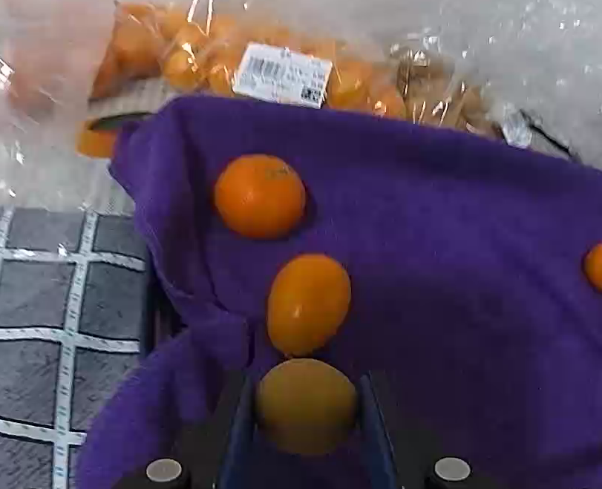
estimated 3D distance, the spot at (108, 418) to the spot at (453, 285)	17.7cm
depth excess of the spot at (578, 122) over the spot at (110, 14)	12.6cm
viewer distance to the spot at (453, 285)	22.7cm
